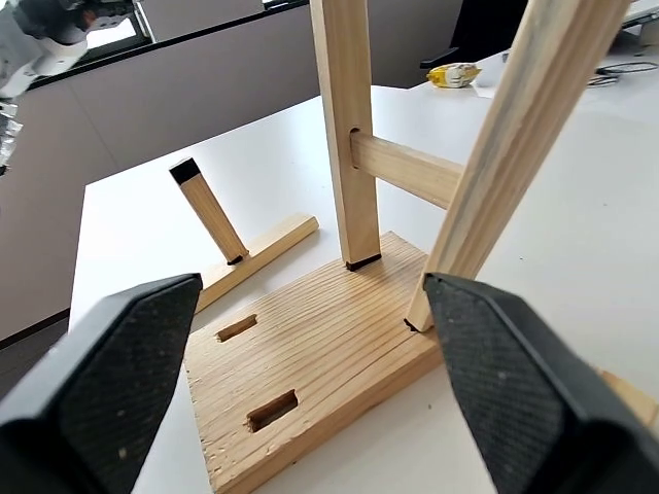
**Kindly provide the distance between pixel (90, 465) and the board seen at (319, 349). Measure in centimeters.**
18.7

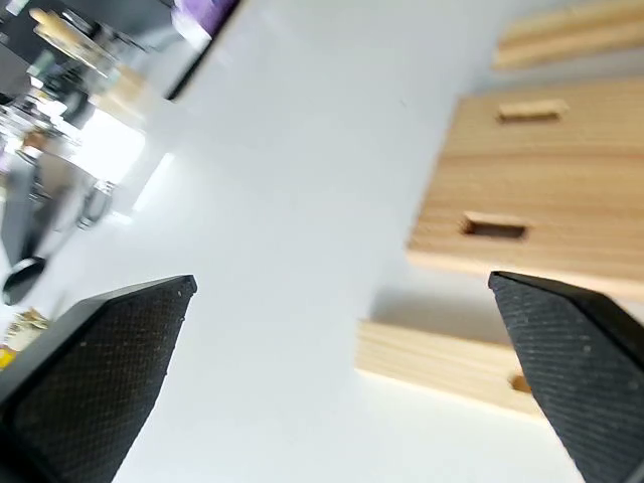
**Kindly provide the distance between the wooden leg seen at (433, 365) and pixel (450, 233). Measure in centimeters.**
8.1

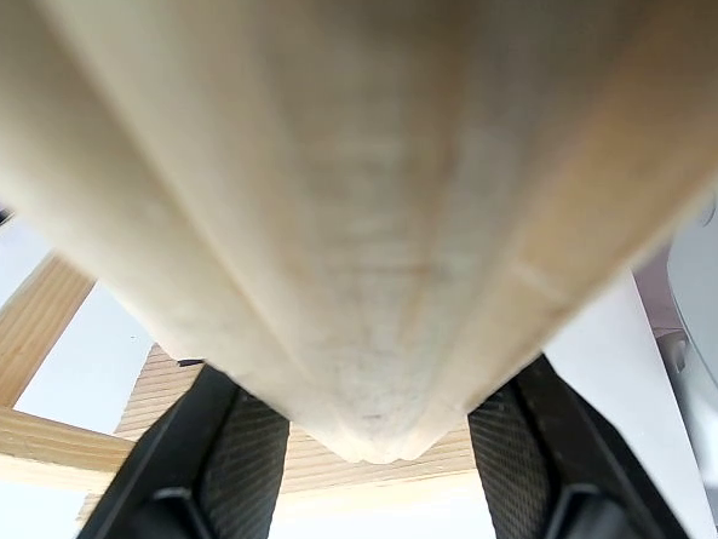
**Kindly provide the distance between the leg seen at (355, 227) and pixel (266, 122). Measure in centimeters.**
1.4

